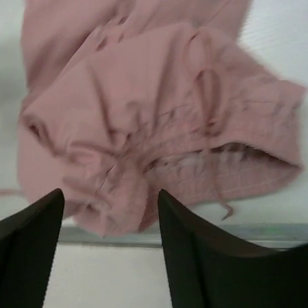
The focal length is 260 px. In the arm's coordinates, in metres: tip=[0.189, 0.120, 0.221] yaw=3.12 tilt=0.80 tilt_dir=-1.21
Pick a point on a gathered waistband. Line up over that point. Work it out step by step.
Gathered waistband: pixel (242, 174)
Going straight down, the gripper lands at: (165, 159)
Error right in the picture ≈ 0.082 m
Error up in the picture ≈ -0.019 m
Picture right, in the arm's axes = (cos(yaw), sin(yaw)) = (cos(3.12), sin(3.12)) = (-1.000, 0.022)
Picture up, in the arm's axes = (-sin(yaw), cos(yaw)) = (-0.022, -1.000)
Move = error right × picture right + error up × picture up = 0.082 × (-1.000, 0.022) + (-0.019) × (-0.022, -1.000) = (-0.082, 0.021) m
New position = tip + move = (0.189, 0.120) + (-0.082, 0.021) = (0.107, 0.141) m
Length of the move = √((-0.082)² + 0.021²) = 0.085 m
Lined up before the move (within 0.02 m)? 0.085 ≥ 0.02, so no
